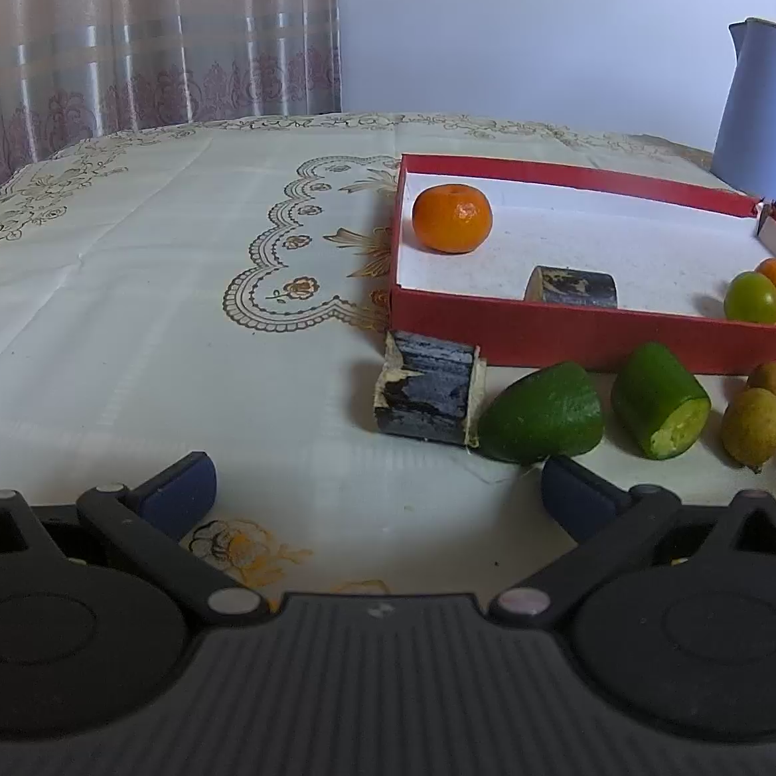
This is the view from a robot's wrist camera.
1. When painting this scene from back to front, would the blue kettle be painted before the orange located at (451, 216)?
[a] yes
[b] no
[a] yes
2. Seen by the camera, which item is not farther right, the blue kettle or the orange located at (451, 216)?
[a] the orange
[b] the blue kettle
[a] the orange
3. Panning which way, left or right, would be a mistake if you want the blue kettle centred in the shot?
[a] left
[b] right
[a] left
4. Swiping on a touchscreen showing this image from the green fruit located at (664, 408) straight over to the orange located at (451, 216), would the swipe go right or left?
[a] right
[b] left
[b] left
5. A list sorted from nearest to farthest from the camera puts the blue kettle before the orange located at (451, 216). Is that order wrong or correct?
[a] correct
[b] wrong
[b] wrong
